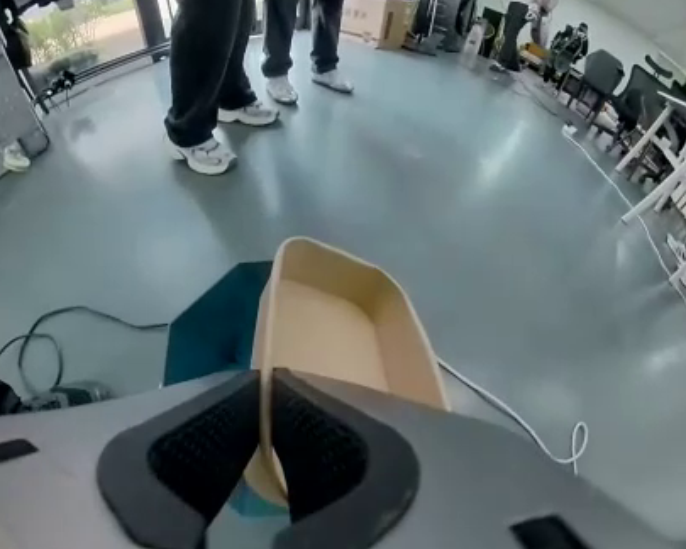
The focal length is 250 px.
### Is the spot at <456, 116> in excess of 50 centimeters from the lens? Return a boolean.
True

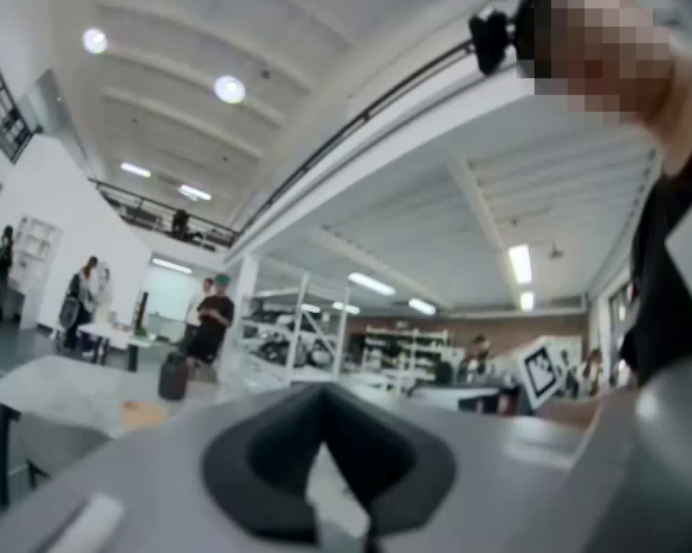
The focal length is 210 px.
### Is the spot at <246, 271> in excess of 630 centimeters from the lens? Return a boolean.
False

